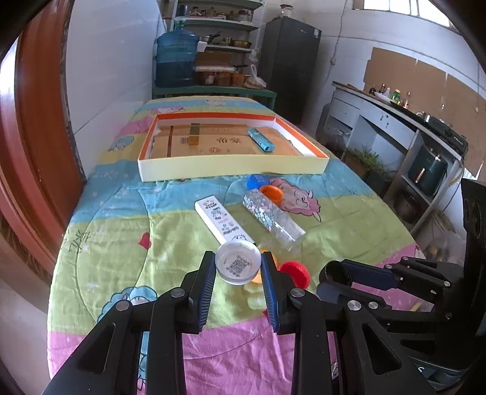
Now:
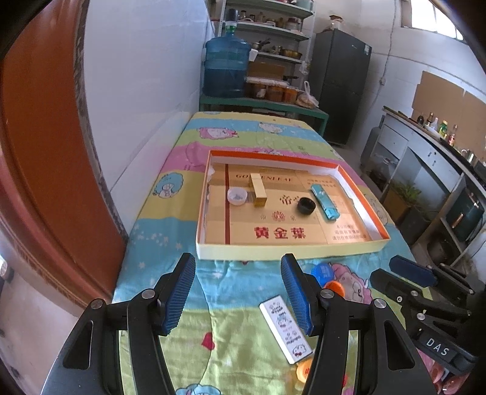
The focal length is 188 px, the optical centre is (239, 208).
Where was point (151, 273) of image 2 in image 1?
[101, 197]
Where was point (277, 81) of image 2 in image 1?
[225, 67]
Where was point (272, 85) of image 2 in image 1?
[220, 71]
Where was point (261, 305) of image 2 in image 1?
[196, 204]
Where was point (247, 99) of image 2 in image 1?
[196, 86]
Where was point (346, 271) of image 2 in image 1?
[285, 183]
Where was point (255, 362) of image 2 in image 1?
[193, 257]
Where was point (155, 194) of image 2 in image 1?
[109, 150]
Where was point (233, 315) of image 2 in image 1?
[169, 216]
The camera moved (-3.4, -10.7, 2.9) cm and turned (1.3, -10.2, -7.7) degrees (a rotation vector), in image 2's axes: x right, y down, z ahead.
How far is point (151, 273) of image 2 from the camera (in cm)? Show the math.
Match in image 1: (101, 197)
Lens distortion: too large to triangulate
Depth ≈ 19.6 cm
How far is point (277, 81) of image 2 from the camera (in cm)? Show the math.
Match in image 1: (225, 67)
Lens distortion: too large to triangulate
Depth ≈ 94.5 cm
